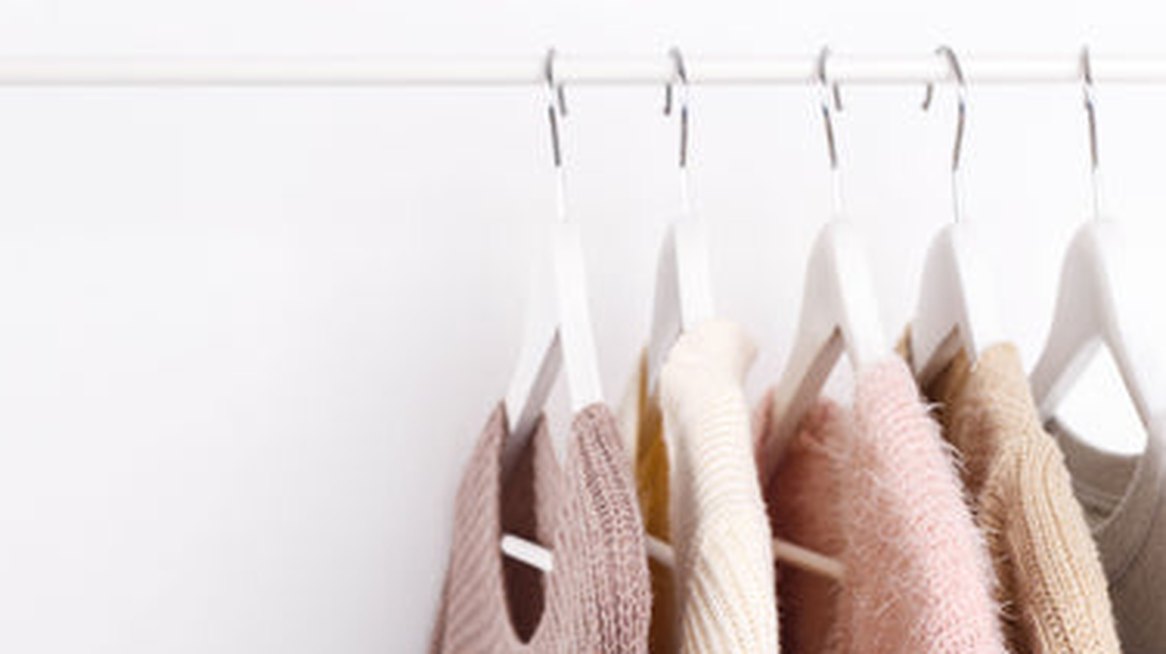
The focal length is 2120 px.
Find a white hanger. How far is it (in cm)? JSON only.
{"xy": [553, 323], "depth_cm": 111.5}
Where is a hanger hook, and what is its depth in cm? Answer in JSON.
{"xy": [959, 119], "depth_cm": 108.8}
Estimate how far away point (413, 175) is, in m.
1.280
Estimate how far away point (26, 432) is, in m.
1.279
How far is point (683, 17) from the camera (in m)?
1.282
